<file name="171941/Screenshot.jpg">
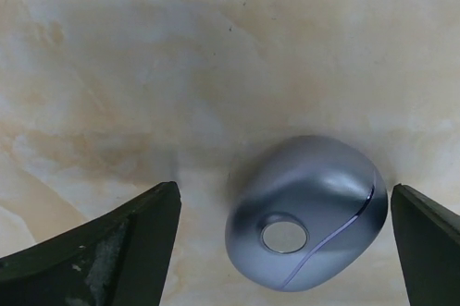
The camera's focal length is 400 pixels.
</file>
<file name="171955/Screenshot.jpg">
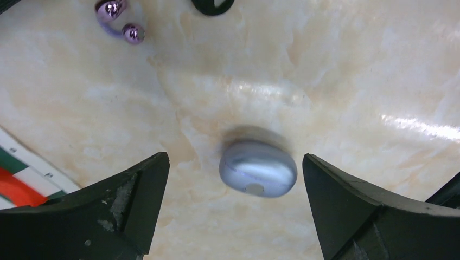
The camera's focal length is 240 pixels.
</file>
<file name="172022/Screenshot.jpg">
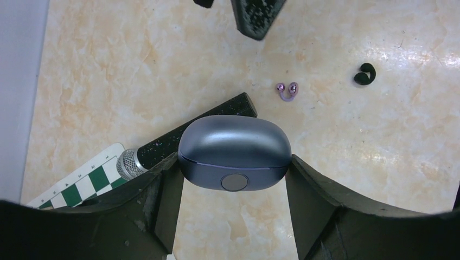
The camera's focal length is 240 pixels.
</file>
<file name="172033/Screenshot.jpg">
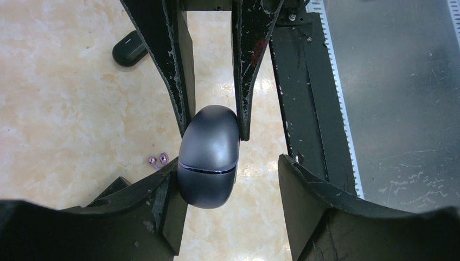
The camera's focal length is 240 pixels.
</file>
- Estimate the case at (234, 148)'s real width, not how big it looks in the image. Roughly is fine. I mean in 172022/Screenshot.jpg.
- 4 centimeters.
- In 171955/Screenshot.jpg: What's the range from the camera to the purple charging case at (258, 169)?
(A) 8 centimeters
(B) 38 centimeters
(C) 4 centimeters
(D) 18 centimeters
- (D) 18 centimeters
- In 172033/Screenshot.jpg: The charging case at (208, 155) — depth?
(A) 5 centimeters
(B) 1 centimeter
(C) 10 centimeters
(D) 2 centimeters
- (C) 10 centimeters
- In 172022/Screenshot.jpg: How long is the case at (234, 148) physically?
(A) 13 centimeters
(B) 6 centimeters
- (B) 6 centimeters
